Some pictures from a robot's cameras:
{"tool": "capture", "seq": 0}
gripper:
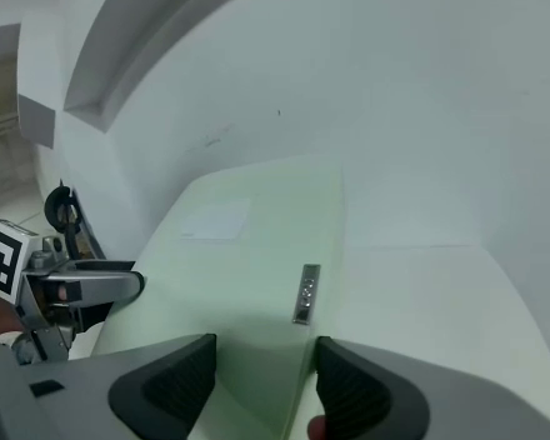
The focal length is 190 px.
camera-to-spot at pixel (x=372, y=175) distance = 31 cm.
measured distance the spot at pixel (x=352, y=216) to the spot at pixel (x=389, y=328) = 21 cm.
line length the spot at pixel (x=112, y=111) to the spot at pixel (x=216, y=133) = 56 cm.
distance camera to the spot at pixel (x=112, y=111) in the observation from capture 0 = 55 cm.
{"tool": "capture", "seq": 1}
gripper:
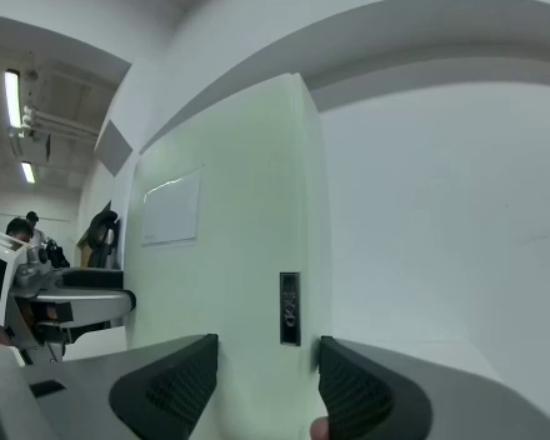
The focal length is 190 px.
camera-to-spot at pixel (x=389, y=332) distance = 32 cm.
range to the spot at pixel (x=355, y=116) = 43 cm.
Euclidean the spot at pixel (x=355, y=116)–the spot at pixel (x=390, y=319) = 47 cm.
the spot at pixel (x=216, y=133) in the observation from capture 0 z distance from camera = 40 cm.
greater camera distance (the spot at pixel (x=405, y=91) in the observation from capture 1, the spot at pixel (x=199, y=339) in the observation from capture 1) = The spot at pixel (x=405, y=91) in the observation from capture 1.
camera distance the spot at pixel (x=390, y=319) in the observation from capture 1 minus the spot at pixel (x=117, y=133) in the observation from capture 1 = -43 cm.
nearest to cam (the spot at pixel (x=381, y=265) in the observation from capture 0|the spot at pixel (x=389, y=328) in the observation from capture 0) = The spot at pixel (x=389, y=328) in the observation from capture 0.
